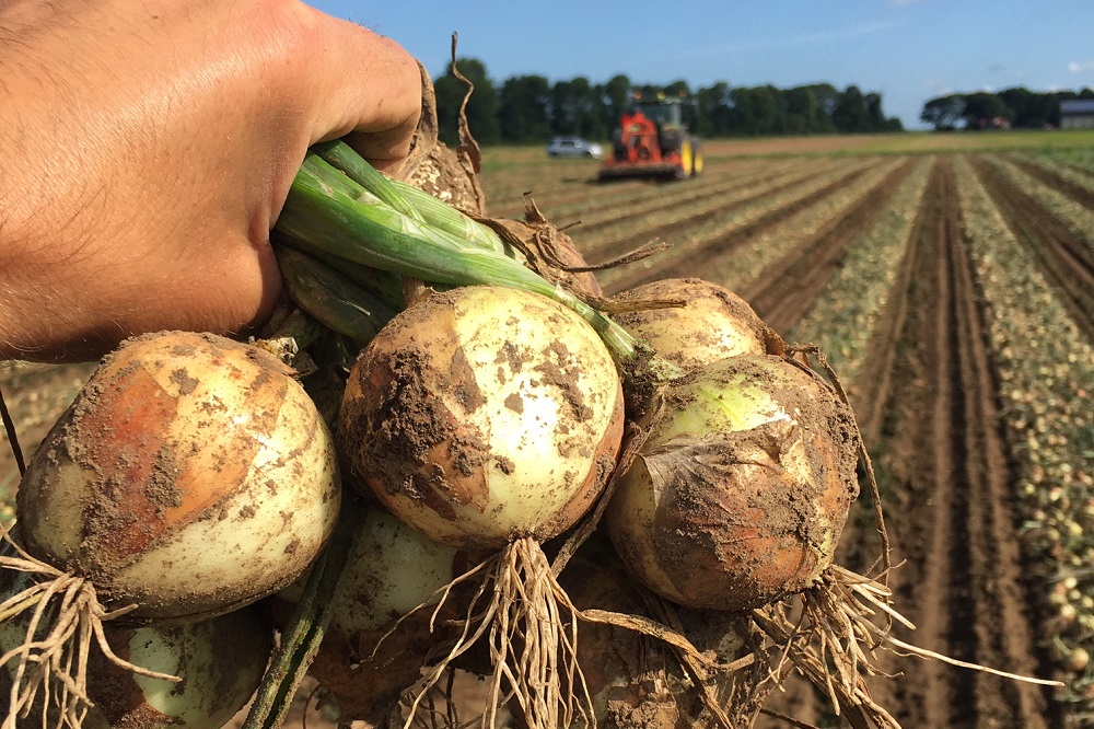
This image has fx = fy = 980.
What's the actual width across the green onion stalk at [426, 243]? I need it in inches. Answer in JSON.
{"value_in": 1.0}
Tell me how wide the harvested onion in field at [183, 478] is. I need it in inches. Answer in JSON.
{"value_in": 3.3}
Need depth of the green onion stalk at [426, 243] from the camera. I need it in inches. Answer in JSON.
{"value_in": 11.4}
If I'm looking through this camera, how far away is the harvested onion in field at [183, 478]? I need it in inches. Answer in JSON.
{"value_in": 9.9}
